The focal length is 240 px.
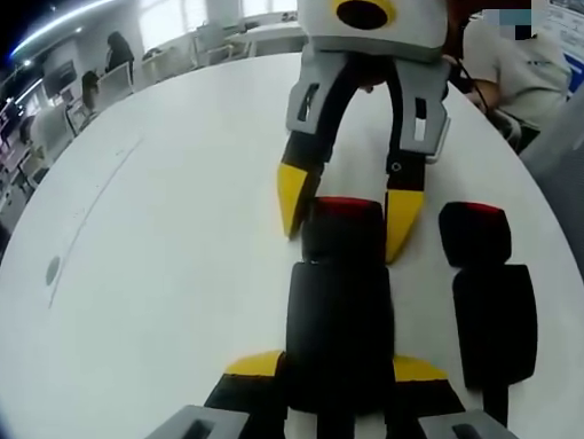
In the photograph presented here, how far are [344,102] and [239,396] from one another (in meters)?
0.18

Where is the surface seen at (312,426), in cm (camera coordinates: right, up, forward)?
(0.5, -10.6, 9.1)

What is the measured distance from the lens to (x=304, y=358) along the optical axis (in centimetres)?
9.1

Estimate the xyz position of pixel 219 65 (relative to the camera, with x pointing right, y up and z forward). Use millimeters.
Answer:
(-234, 457, 598)

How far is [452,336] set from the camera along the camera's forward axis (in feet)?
0.36

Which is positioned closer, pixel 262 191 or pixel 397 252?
pixel 397 252

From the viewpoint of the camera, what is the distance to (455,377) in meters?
0.09

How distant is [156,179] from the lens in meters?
0.24

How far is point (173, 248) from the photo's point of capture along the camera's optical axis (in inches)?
7.00

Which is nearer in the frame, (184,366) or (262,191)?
(184,366)

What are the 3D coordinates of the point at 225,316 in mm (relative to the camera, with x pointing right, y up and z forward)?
(-43, -59, 139)

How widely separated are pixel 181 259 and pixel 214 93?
14.32 inches

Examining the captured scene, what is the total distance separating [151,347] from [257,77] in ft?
1.60

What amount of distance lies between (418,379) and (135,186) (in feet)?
1.02

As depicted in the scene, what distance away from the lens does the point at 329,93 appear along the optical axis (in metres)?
0.14

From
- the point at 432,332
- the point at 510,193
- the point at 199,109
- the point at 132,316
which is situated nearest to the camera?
the point at 432,332

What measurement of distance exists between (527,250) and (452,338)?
0.12 m

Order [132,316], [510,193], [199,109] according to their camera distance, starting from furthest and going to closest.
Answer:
[199,109] > [510,193] > [132,316]

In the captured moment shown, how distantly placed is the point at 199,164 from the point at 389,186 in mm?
199

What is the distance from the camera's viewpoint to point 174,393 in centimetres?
10.8

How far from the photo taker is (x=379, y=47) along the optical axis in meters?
0.11

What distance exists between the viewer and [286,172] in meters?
0.15

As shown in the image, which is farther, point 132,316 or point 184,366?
point 132,316
